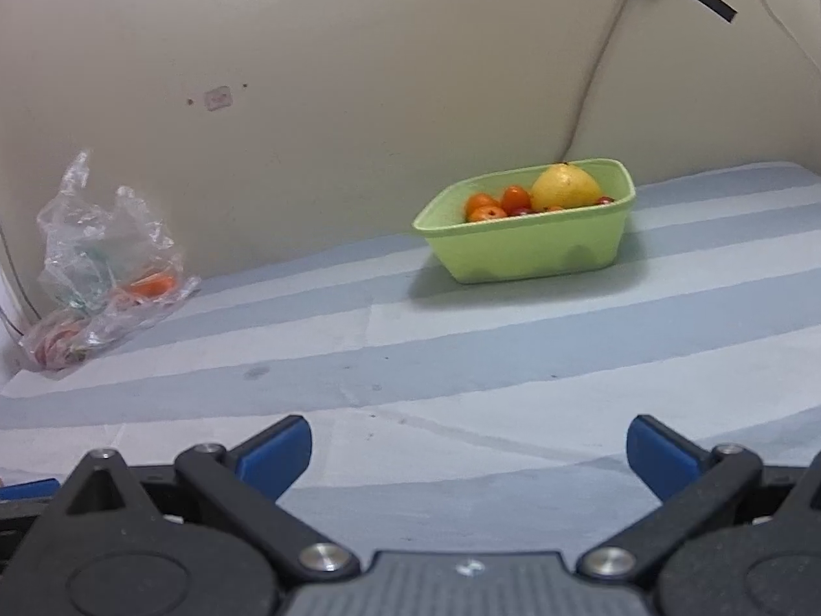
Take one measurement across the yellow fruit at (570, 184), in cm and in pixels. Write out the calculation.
Real span ≈ 6.1 cm
Edges: (531, 188), (597, 183)
Span in the image = √((597 - 531)² + (188 - 183)²) = 66 px
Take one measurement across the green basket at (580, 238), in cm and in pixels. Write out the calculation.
Real span ≈ 15.9 cm
Edges: (423, 236), (631, 209)
Span in the image = √((631 - 423)² + (236 - 209)²) = 210 px
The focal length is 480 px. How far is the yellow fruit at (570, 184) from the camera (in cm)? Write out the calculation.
Depth = focal length × real span / span in the image = 480 × 6.1 / 66 = 44.4 cm
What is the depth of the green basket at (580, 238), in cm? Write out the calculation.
Depth = focal length × real span / span in the image = 480 × 15.9 / 210 = 36.3 cm
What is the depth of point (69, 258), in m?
0.48
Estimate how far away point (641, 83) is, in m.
0.49
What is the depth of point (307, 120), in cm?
51.0
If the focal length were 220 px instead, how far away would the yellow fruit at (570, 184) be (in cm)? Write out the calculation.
Depth = focal length × real span / span in the image = 220 × 6.1 / 66 = 20.3 cm
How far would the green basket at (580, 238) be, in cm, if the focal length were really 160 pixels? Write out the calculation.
Depth = focal length × real span / span in the image = 160 × 15.9 / 210 = 12.1 cm
